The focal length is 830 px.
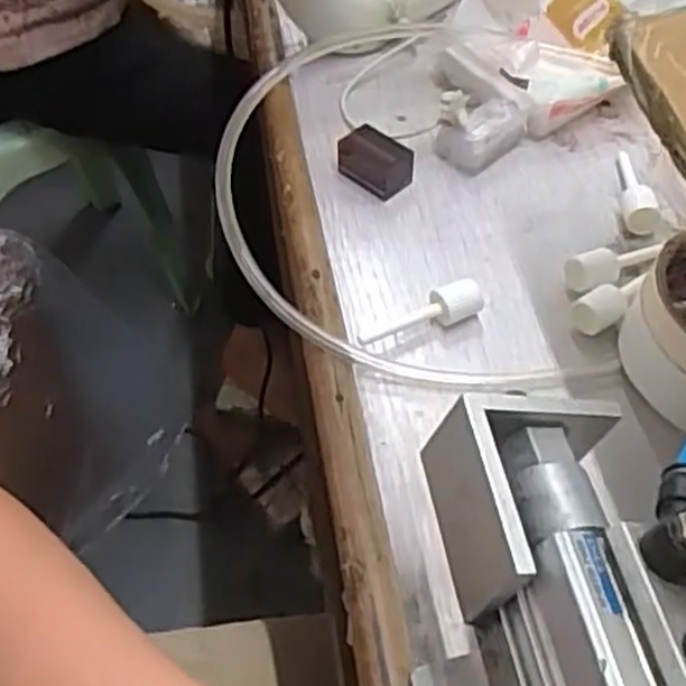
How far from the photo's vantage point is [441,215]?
0.459 m

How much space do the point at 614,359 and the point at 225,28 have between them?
2.222ft

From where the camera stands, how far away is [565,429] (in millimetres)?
291

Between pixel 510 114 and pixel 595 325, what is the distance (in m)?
0.146

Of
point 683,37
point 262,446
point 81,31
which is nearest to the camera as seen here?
point 683,37

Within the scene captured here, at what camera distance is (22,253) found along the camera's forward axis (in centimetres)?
78.0

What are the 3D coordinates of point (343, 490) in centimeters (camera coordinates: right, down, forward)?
(0.0, 6.0, 34.9)

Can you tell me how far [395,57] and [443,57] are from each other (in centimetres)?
3.9

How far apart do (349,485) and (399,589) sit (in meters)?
0.044

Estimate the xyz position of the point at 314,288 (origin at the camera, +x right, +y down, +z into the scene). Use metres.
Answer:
(-0.014, -0.028, 0.419)

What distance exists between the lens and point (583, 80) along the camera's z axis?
0.488 meters

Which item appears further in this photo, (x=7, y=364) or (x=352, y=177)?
(x=7, y=364)

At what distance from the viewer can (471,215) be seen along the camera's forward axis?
45.8 cm

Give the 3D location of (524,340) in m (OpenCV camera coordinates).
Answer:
(0.089, -0.002, 0.414)

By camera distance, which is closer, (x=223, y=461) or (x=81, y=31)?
(x=81, y=31)

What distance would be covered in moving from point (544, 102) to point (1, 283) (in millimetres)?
515

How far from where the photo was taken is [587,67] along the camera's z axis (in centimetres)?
49.7

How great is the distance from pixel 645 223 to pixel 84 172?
1121mm

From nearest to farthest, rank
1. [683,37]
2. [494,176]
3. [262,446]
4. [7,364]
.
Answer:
[683,37] → [494,176] → [7,364] → [262,446]

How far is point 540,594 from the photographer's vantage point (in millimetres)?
243

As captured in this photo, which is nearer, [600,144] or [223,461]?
[600,144]

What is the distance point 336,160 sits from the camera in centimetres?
47.9

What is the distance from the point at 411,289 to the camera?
42.4cm
